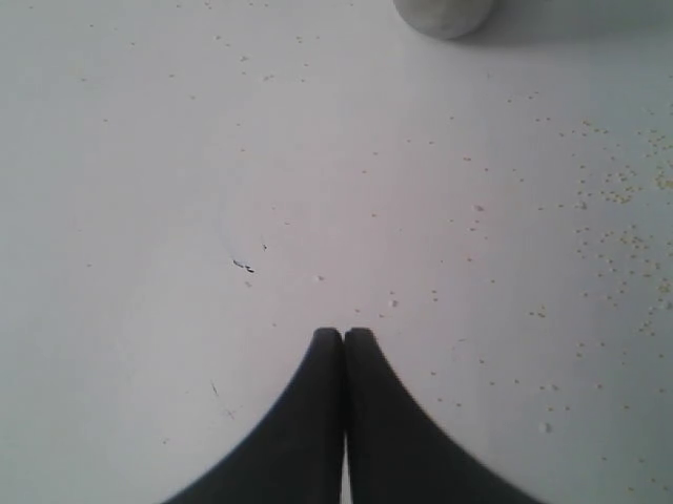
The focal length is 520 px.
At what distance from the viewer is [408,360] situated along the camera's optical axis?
0.28 meters

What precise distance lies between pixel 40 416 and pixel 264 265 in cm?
14.5

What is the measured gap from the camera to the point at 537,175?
0.32 metres

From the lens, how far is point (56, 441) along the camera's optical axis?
280mm

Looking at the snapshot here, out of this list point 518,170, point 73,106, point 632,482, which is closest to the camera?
point 632,482

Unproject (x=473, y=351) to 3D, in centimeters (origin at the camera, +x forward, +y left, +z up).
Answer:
(28.4, -7.6, -6.7)

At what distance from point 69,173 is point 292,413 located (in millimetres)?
307

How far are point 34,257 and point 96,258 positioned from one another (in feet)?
0.13

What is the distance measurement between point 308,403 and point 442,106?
28.2cm

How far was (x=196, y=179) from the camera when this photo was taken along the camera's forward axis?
0.33 m

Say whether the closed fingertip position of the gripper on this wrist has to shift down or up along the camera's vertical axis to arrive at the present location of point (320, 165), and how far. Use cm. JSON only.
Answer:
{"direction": "up", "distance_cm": 7.2}

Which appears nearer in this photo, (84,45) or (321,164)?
(321,164)

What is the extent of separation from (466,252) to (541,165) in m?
0.07

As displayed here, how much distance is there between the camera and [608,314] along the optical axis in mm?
285

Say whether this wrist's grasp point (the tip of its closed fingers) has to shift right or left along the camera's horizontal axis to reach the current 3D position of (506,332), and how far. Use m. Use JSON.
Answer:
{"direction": "right", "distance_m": 0.093}

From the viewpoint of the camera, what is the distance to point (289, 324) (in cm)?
29.3

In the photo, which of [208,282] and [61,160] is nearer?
[208,282]

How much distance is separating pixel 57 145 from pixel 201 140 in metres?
0.10

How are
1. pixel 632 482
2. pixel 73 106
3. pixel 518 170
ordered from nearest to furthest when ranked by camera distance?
pixel 632 482 → pixel 518 170 → pixel 73 106

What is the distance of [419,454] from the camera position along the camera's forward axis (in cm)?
6.9

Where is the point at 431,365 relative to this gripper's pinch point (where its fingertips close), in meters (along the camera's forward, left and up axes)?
(0.163, -0.051, -0.043)

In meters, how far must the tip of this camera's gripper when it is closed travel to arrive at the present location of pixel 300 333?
0.17

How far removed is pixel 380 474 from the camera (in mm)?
65

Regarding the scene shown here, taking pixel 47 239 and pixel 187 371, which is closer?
pixel 187 371

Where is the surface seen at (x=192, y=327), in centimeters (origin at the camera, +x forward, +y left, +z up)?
(29.6, 8.1, -5.6)

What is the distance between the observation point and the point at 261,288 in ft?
0.99

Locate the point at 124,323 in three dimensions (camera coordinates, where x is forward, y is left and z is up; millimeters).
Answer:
(299, 121, -55)
